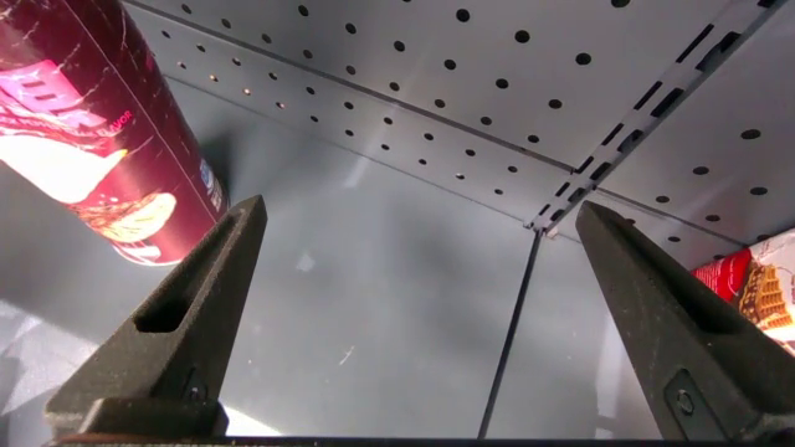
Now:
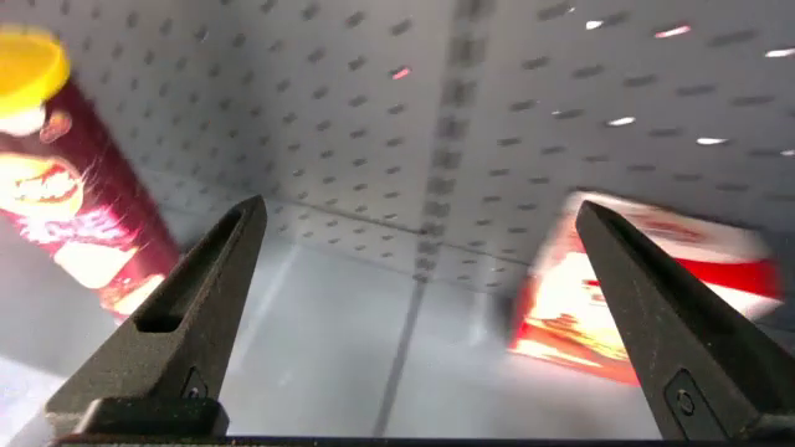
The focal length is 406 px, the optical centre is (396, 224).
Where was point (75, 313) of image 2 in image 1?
[59, 219]
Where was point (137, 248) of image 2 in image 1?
[126, 151]
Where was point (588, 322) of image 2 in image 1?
out of view
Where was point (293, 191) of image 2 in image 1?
[381, 78]
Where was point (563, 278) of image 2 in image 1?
out of view
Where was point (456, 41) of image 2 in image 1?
out of view
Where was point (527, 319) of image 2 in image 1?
hidden
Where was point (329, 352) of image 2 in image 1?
[409, 321]
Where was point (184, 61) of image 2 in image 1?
out of view
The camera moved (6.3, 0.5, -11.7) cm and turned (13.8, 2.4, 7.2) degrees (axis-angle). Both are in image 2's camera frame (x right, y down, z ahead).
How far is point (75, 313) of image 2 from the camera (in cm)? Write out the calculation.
In image 1: (59, 219)
Lens distortion: small
Corrected for the turn = (59, 219) rotated by (-13.8, -2.4, -7.2) degrees = (23, 367)
Disparity in y = 367 - 313 = 54 px
Pixels from centre = 367 - 224 = 143 px
Depth = (focal length * move down - pixels from centre * move ahead) / disparity = (406 * 0.5 - 143 * (-11.7)) / 54 = (203 - (-1673.1)) / 54 = 1876.1 / 54 = 34.7 cm
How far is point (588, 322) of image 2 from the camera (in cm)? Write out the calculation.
In image 1: out of view, so can't triangulate
Depth by eye ~ 29.2 cm
